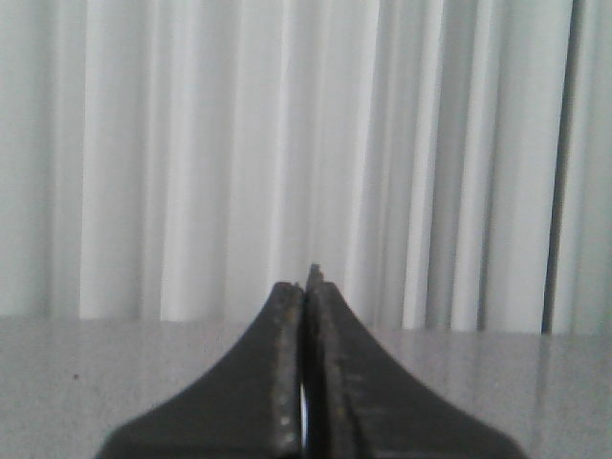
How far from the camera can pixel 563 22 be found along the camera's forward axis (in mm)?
766

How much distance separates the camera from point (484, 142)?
0.785 meters

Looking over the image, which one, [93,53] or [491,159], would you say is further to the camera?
[491,159]

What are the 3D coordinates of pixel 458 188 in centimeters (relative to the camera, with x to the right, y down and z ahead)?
(26.0, -3.3, 80.5)

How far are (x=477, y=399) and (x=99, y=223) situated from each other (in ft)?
2.031

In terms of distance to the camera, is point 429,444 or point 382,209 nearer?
point 429,444

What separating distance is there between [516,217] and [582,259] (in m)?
0.142

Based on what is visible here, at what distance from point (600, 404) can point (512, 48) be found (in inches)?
21.78

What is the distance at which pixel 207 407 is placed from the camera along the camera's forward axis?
0.064 meters

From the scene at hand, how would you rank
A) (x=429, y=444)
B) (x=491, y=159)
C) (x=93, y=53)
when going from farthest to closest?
1. (x=491, y=159)
2. (x=93, y=53)
3. (x=429, y=444)

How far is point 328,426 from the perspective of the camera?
74 millimetres

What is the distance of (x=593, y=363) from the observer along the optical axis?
68.3cm

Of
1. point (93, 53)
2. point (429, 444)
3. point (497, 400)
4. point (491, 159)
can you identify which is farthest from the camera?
point (491, 159)

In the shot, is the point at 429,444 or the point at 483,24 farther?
the point at 483,24

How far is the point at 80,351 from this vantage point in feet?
2.131

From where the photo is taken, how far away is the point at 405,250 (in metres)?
0.804

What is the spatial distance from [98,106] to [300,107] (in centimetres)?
32.4

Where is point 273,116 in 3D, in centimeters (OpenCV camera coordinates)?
(-5.6, -15.3, 77.7)

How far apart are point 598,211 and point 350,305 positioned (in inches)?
18.15

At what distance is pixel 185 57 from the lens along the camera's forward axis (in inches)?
29.38

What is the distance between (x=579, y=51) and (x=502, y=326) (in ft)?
1.578

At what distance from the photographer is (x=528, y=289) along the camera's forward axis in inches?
31.99

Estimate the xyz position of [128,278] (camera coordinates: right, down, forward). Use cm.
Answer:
(-30.4, 12.0, 80.5)
